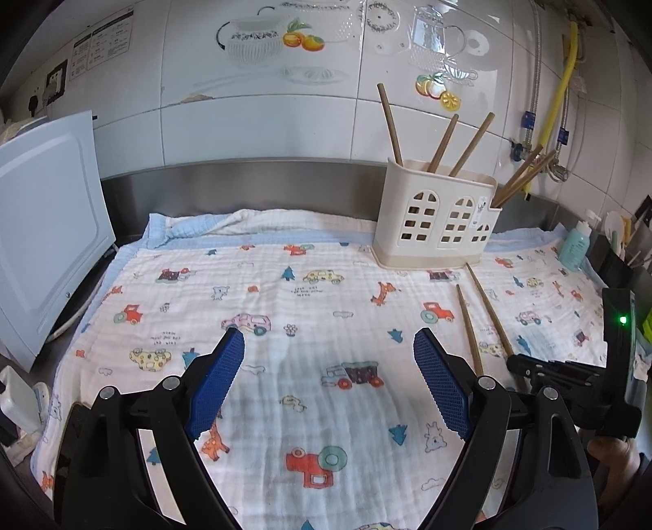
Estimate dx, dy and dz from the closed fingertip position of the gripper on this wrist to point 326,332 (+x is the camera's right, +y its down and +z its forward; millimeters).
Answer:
(-2, 34, 114)

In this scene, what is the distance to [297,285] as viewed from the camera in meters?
0.298

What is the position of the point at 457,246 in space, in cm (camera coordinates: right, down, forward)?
(19.1, -2.6, 33.6)

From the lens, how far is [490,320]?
0.877 feet

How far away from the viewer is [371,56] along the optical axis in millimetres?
296

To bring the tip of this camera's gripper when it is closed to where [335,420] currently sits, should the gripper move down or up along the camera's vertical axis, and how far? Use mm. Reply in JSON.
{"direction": "down", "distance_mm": 89}

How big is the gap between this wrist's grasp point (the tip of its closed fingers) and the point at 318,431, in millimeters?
99

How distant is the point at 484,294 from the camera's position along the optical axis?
11.80 inches

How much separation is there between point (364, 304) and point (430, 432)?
159mm

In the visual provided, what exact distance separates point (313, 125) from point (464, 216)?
268mm

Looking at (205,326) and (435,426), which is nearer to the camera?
(435,426)

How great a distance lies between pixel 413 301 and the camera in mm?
293

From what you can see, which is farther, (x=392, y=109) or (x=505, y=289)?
(x=392, y=109)

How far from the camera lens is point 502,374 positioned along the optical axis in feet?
0.660

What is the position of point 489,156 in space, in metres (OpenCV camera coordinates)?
(0.342, -0.228, 0.419)

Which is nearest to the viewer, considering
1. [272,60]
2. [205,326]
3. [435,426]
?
[435,426]

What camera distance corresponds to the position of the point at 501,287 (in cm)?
32.8

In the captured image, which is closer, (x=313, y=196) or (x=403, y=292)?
(x=403, y=292)

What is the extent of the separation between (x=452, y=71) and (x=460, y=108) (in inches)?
2.92

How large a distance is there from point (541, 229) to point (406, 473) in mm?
715

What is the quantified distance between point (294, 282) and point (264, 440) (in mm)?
188

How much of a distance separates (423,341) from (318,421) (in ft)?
0.395

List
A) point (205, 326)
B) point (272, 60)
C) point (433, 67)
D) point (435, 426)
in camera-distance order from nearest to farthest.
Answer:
1. point (435, 426)
2. point (205, 326)
3. point (272, 60)
4. point (433, 67)

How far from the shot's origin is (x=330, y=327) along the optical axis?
251 millimetres

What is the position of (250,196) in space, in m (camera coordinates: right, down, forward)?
(-0.128, -0.110, 0.387)

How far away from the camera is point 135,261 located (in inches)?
11.84

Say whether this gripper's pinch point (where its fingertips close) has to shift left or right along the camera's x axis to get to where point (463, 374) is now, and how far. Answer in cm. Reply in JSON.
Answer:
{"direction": "right", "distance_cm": 4.9}
